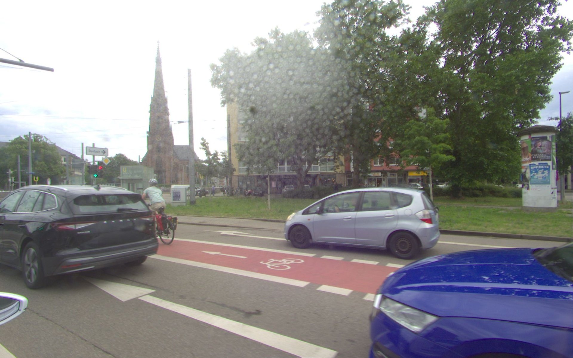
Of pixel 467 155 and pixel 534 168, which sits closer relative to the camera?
pixel 534 168

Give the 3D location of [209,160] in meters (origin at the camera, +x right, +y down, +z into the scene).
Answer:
(-7.33, -2.13, 27.56)

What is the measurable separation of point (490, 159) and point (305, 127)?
14.9m

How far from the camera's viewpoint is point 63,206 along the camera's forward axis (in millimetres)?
4622

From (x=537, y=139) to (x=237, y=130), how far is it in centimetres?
4233

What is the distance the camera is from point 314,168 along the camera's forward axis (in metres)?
49.5

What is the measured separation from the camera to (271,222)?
13.0 meters

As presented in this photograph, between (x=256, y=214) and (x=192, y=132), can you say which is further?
(x=192, y=132)

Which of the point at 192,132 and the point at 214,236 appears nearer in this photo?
the point at 214,236

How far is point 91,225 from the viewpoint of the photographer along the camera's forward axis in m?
4.48

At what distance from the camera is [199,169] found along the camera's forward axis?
2759cm

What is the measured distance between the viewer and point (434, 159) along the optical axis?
12.9m

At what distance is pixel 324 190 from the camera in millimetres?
31820

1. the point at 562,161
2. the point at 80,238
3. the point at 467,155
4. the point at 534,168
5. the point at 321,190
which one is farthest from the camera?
the point at 321,190

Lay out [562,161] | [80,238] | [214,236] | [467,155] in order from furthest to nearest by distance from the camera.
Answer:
[467,155] → [562,161] → [214,236] → [80,238]

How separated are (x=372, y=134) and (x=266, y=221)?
80.6 ft

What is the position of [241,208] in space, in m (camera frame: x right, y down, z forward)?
(-3.14, 1.58, 20.35)

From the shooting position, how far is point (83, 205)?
451 cm

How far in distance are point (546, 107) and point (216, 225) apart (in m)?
26.5

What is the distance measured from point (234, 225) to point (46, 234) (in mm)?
7863

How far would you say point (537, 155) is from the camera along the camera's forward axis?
14579 mm

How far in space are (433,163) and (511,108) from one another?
10502mm

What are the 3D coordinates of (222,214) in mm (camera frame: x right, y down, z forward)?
(-3646, 1616, 16487)
